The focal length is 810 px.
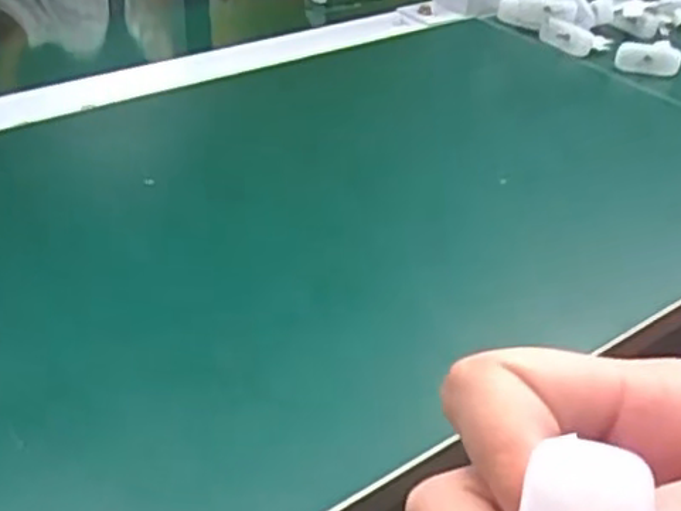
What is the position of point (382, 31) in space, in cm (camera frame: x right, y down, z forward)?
(3.2, -17.3, 64.1)

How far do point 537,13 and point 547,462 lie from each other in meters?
0.555

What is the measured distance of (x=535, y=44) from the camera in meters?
0.631

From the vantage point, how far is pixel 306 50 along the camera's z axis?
2.018 feet

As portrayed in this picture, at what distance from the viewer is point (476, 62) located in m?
0.623

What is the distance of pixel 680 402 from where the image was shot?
6.73 inches

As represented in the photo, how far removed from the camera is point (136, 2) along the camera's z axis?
45.16 inches

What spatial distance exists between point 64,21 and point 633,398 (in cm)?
119.7

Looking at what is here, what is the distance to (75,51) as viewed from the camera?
4.288 ft

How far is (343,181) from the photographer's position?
60.6 cm

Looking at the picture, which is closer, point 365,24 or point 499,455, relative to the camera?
point 499,455

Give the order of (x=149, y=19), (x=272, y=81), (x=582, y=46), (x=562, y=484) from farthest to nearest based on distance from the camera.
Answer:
(x=149, y=19), (x=582, y=46), (x=272, y=81), (x=562, y=484)

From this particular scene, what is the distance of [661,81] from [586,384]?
0.484 m

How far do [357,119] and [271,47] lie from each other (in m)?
0.081

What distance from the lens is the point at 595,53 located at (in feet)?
2.012

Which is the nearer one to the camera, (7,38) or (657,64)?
(657,64)

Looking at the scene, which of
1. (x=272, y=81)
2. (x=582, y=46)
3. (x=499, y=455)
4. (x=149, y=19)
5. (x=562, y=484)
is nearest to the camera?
(x=562, y=484)

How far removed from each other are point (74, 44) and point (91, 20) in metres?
0.085

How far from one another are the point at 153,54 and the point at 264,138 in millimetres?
816

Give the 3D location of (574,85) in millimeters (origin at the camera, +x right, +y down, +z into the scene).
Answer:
(167, -123, 613)

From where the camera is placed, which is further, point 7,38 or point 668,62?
point 7,38

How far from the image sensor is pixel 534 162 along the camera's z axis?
612 millimetres

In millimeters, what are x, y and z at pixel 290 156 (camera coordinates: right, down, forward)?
(-36, -71, 585)
